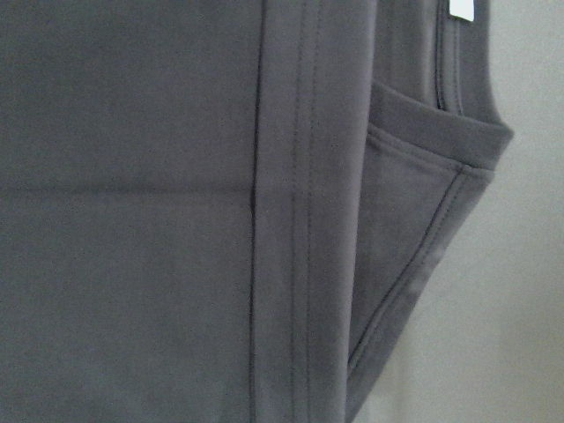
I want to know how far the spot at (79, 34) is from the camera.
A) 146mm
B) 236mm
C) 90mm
A

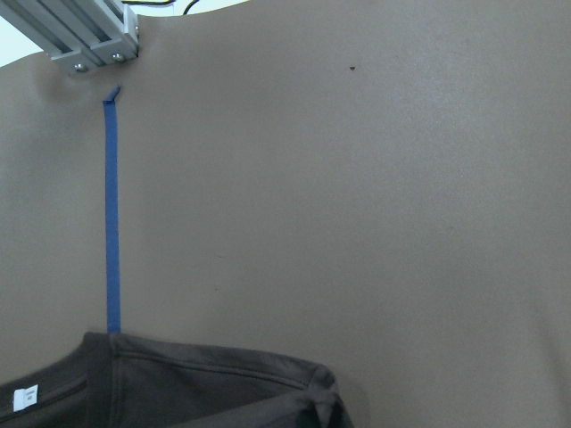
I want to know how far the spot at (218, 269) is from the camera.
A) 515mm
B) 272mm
B

